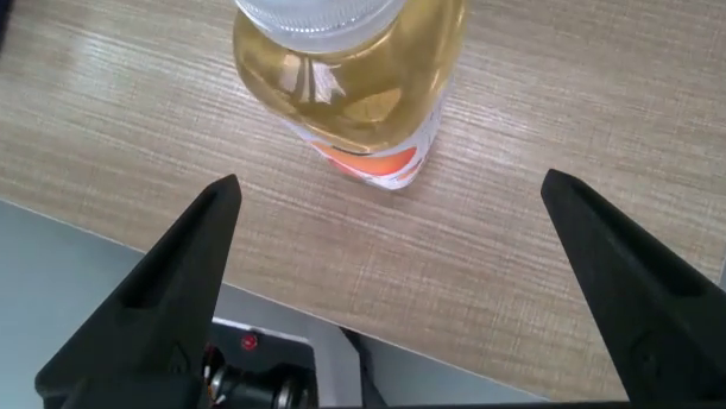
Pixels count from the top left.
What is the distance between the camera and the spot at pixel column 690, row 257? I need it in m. 0.217 metres, roughly.
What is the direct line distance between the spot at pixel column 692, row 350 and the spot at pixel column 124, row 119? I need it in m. Best guess: 0.310 metres.
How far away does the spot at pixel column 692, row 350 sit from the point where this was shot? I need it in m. The depth is 0.065 metres.
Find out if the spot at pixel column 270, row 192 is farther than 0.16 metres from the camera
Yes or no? Yes
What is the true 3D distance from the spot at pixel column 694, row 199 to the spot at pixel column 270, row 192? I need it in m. About 0.249 metres, straight-line.
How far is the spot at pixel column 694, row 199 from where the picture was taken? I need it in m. Somewhere near 0.220 metres.
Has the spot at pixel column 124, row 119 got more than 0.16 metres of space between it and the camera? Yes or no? Yes
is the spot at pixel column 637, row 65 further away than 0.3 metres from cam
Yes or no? No
